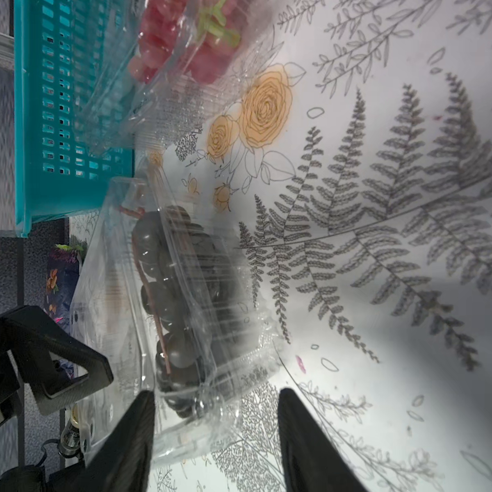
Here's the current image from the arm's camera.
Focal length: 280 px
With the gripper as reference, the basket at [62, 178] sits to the left.
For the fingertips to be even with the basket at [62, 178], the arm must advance 7.6 inches.
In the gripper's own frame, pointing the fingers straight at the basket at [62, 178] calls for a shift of 5.6 inches to the left and 1.1 inches up.
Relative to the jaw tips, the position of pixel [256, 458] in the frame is lower.
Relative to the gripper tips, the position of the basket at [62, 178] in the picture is higher.
